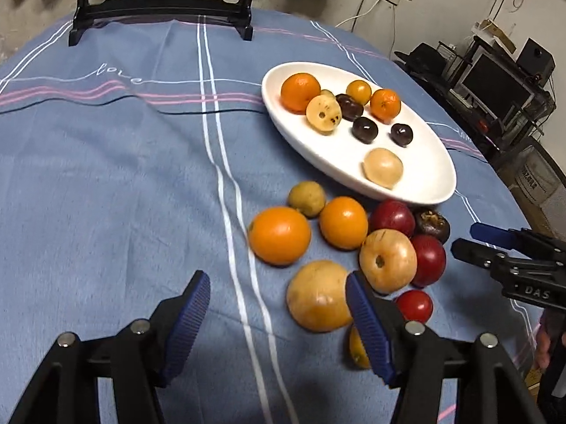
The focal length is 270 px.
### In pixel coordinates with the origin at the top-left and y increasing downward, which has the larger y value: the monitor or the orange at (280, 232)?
the orange

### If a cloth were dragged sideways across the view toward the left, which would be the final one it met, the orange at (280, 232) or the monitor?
the orange

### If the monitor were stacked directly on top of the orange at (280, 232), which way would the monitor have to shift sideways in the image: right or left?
left

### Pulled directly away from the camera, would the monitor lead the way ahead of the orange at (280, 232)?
yes

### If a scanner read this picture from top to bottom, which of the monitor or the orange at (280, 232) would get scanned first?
the monitor

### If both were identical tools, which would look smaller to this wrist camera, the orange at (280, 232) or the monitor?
the monitor

